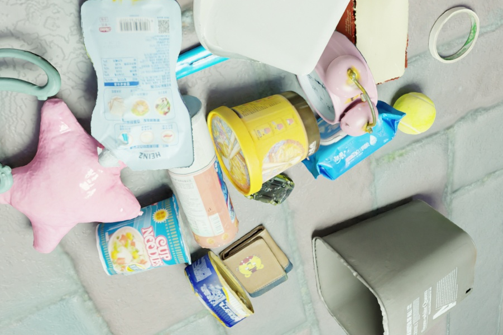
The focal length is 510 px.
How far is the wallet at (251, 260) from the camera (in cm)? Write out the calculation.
Opposite edges: (238, 238), (274, 287)
Physical span across the line of sight ≈ 9.9 cm
Apparent span = √((274 − 238)² + (287 − 238)²) = 61 px
Depth = focal length × physical span / apparent span = 510 × 9.9 / 61 = 82.8 cm
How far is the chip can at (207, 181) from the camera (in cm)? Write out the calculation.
Opposite edges: (182, 95), (228, 243)
Physical span across the line of sight ≈ 20.7 cm
Apparent span = √((228 − 182)² + (243 − 95)²) = 155 px
Depth = focal length × physical span / apparent span = 510 × 20.7 / 155 = 68.1 cm
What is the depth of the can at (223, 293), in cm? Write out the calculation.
Opposite edges: (197, 259), (239, 321)
Physical span across the line of sight ≈ 11.9 cm
Apparent span = √((239 − 197)² + (321 − 259)²) = 75 px
Depth = focal length × physical span / apparent span = 510 × 11.9 / 75 = 80.9 cm
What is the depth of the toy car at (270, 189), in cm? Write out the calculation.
Opposite edges: (250, 199), (283, 173)
Physical span across the line of sight ≈ 6.3 cm
Apparent span = √((283 − 250)² + (199 − 173)²) = 42 px
Depth = focal length × physical span / apparent span = 510 × 6.3 / 42 = 76.5 cm
